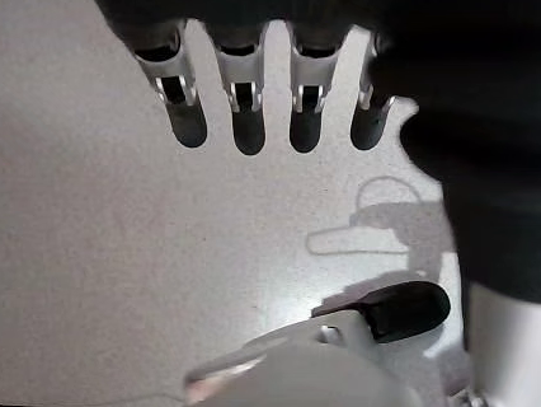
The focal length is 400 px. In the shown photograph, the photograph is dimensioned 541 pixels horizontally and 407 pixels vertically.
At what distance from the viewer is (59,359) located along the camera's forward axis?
0.593 m

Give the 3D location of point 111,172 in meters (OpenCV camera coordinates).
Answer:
(-0.265, -0.050, 0.661)

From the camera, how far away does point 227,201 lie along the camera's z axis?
0.631m

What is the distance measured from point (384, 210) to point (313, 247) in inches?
4.68

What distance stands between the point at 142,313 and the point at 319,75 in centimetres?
54.1

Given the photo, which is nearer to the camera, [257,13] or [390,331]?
[257,13]

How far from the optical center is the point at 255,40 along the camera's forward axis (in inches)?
5.39

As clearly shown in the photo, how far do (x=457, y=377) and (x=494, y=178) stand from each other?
1.885ft

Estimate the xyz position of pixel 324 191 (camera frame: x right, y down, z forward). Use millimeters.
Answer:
(83, -17, 620)

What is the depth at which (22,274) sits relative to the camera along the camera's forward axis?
63.2 centimetres

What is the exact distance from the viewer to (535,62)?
0.054 m

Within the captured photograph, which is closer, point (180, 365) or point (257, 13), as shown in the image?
point (257, 13)

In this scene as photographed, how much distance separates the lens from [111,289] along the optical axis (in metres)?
0.614

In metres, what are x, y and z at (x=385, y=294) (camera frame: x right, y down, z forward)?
(0.160, 0.127, 0.548)

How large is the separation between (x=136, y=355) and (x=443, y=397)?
0.449m

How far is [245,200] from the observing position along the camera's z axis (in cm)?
62.9

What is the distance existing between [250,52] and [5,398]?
2.296 ft

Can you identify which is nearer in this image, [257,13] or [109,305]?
[257,13]

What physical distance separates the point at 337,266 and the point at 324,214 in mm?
82

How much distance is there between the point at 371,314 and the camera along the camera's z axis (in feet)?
1.722

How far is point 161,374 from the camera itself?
574 mm
